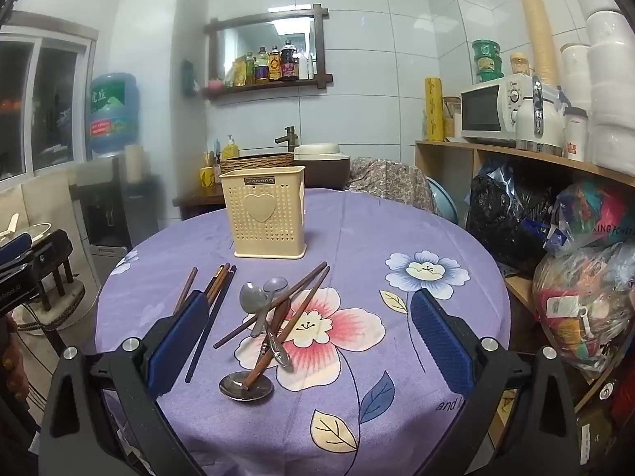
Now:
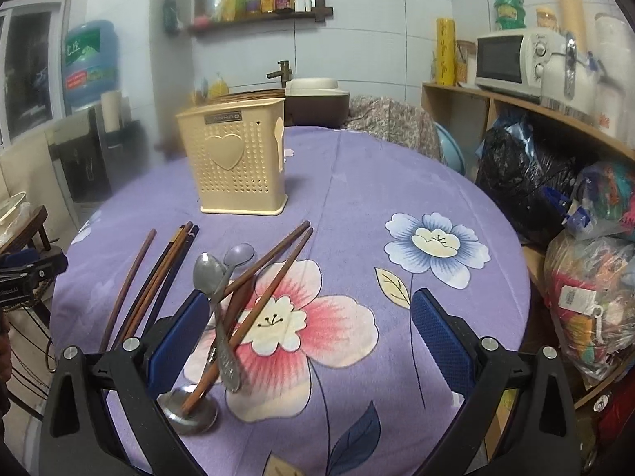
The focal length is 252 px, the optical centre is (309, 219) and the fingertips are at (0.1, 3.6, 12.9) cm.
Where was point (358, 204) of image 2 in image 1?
[364, 249]
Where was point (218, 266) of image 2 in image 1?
[261, 292]
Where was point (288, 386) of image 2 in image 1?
[324, 365]
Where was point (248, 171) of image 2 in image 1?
[278, 223]
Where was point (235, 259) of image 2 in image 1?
[273, 287]
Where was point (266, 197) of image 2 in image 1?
[292, 244]
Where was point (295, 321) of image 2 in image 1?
[323, 325]
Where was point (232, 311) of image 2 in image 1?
[276, 321]
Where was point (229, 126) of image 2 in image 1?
[264, 188]
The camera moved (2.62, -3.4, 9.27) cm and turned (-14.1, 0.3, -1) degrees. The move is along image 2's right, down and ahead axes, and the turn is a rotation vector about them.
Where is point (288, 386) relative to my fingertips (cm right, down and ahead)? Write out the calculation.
Match in image 1: (324, 365)
Lens distortion: noticeable, but triangulation still works here
Corrected for the turn = (324, 365) rotated by (14.1, -0.3, 1) degrees = (319, 291)
Parallax in y = 291 - 386 = -95 px
Pixels from centre = 291 - 219 = 72 px
Depth = (focal length × move down - pixels from centre × move ahead) / parallax = (252 × (-3.4) - 72 × 9.27) / (-95) = (-856.8 - 667.44) / (-95) = -1524.24 / (-95) = 16.0 cm
Right of the camera ≈ -1.6 cm
Down from the camera ≈ 12.6 cm
From the fingertips = (right, down, depth) - fingertips = (-1.6, 12.6, 16.0) - (0.1, 3.6, 12.9) = (-1.7, 9.0, 3.1) cm
Would the fingertips close on that exact spot? no
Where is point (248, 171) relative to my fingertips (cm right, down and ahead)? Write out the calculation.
Match in image 1: (278, 223)
Lens distortion: too large to triangulate
Depth by eye ≈ 32.1 cm
Right of the camera ≈ -8.1 cm
Down from the camera ≈ -6.4 cm
From the fingertips = (right, down, depth) - fingertips = (-8.1, -6.4, 32.1) - (0.1, 3.6, 12.9) = (-8.2, -10.0, 19.2) cm
Would the fingertips close on that exact spot? no
